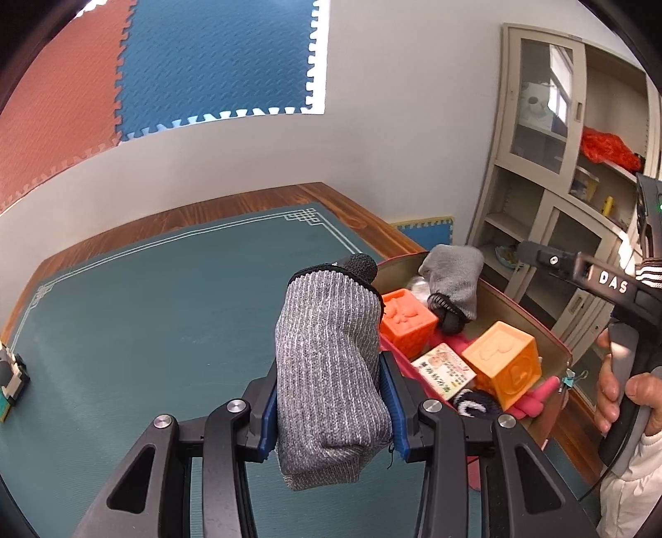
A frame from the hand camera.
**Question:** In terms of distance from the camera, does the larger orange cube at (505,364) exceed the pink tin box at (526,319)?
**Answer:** No.

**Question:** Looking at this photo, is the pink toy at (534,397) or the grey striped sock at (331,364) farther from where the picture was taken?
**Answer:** The pink toy.

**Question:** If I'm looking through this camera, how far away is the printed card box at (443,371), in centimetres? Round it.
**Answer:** 19 centimetres.

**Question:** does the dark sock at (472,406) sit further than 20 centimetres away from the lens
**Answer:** No.

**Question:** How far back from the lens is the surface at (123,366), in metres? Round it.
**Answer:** 0.21 metres.

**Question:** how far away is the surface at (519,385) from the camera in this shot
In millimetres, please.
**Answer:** 171 millimetres.

